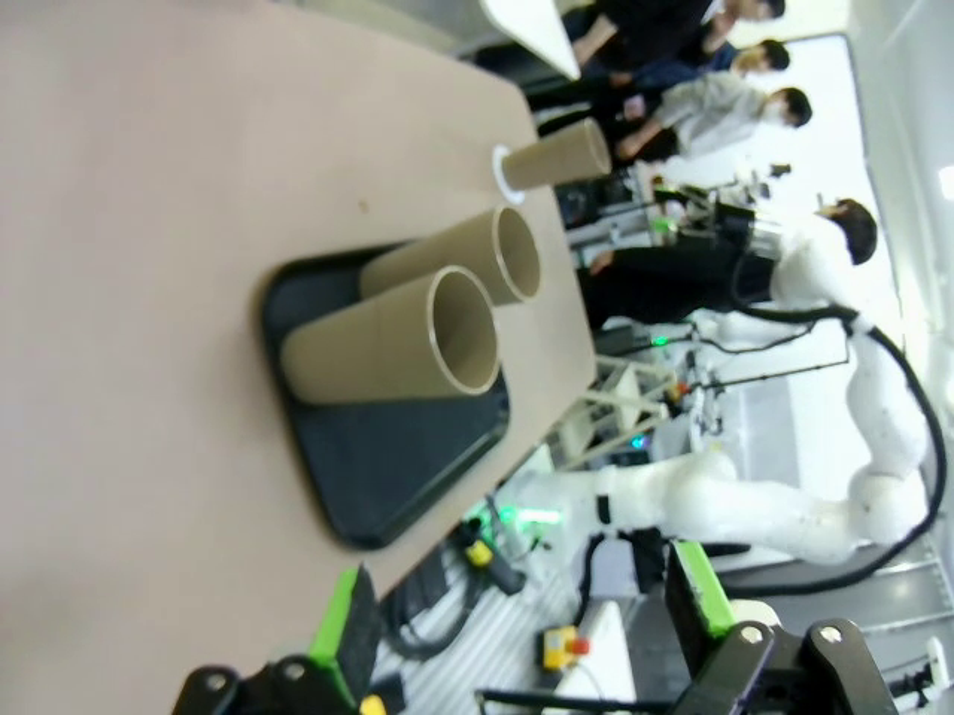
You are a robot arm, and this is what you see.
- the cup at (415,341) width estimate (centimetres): 7.4
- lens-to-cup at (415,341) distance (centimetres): 33.2
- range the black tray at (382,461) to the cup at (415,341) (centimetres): 20.3
